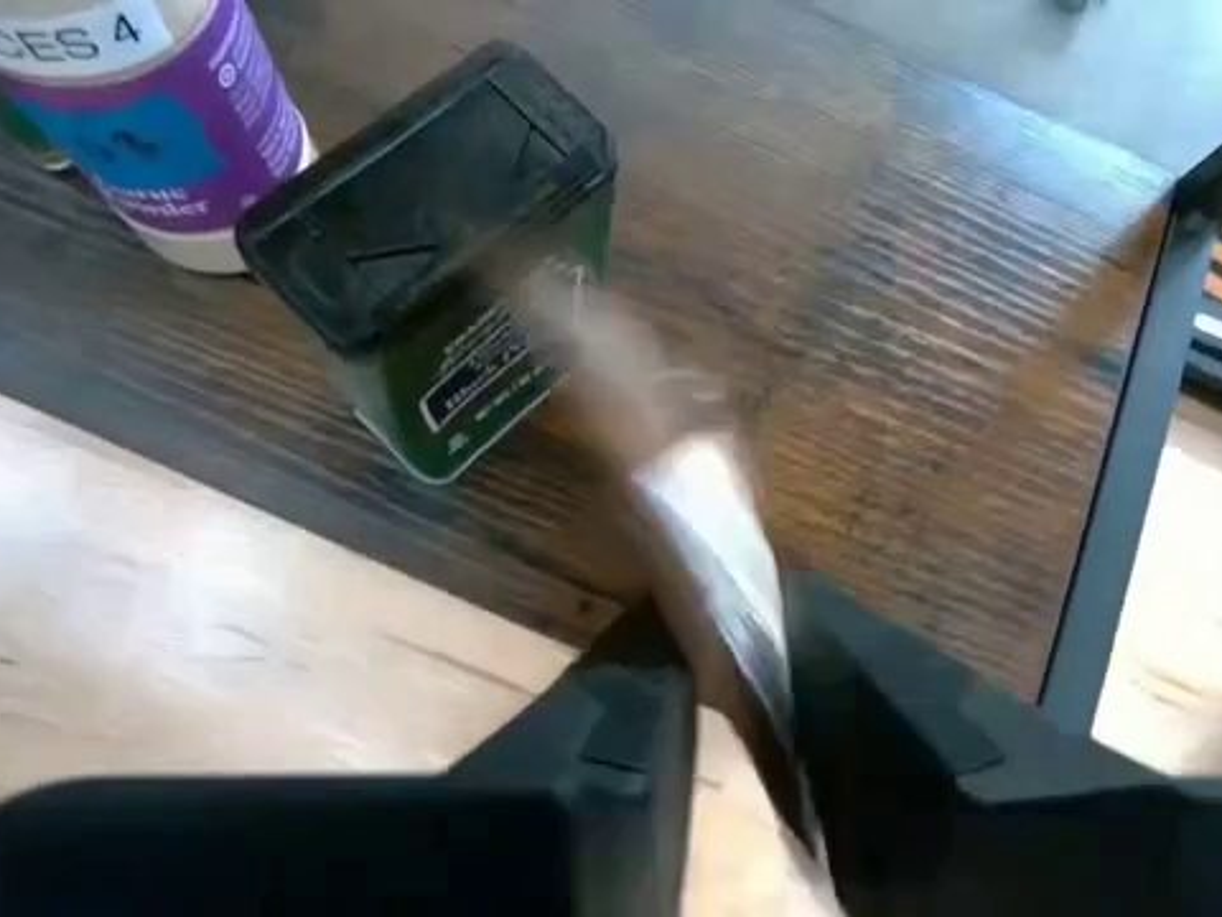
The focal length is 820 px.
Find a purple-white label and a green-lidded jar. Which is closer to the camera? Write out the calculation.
Purple-white label: pixel (184, 141), depth ≈ 16.1 cm
Green-lidded jar: pixel (456, 199), depth ≈ 12.4 cm
Comparison: 12.4 < 16.1
Closer to the camera: green-lidded jar
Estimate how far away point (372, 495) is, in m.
0.195
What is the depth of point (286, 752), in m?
0.278
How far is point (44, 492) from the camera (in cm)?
29.2
